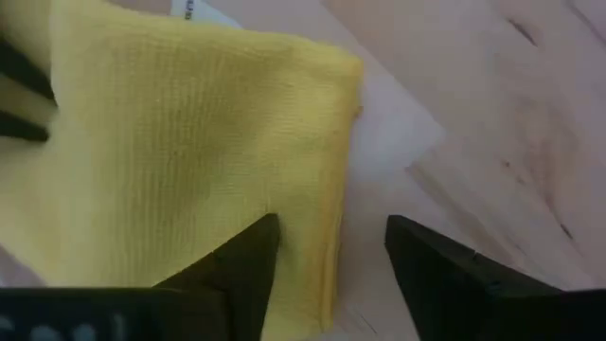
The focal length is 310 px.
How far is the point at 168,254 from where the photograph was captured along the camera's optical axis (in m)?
0.11

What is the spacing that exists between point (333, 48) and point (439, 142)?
47 mm

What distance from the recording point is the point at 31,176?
123 mm

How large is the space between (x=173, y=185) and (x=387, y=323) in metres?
0.09

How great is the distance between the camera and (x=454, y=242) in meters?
0.08

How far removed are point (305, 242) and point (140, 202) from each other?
6.0 cm

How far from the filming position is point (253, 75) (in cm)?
10.5

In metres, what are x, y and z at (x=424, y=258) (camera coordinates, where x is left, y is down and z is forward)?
(-0.031, 0.022, 0.079)

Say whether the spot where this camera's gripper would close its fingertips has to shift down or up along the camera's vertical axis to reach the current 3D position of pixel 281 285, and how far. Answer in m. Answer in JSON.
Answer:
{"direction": "down", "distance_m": 0.020}

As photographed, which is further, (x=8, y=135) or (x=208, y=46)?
(x=8, y=135)

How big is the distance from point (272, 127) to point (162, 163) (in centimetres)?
4.1

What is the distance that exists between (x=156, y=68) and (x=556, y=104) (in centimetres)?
12.8

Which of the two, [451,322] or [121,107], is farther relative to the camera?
[121,107]

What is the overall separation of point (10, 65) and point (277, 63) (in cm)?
11.0

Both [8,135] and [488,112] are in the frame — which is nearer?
[488,112]

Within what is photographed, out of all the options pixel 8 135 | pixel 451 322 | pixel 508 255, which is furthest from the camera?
pixel 8 135

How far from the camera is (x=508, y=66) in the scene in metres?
0.10

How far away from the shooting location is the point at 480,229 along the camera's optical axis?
0.10m

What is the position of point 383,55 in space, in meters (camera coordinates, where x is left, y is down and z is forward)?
(-0.026, -0.039, 0.103)

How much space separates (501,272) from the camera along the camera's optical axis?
64 millimetres

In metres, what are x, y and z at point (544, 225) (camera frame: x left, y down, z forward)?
(-0.074, 0.016, 0.094)

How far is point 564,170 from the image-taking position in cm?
9.4

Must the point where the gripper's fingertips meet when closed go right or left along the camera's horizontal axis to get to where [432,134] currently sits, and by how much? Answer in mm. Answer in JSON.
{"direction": "right", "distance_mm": 31}

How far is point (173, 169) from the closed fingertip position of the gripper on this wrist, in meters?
0.06

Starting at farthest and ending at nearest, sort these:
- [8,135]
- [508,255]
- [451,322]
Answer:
1. [8,135]
2. [508,255]
3. [451,322]

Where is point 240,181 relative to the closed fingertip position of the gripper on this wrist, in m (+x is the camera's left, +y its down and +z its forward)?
(0.033, -0.015, 0.001)

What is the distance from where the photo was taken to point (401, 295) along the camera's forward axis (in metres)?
0.10
